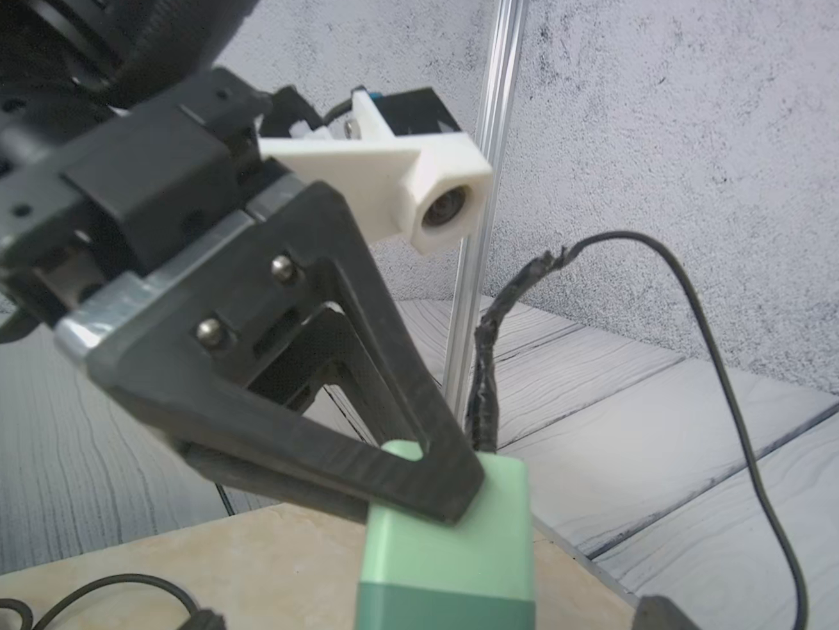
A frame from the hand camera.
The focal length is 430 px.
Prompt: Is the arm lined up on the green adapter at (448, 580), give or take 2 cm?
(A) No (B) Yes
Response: B

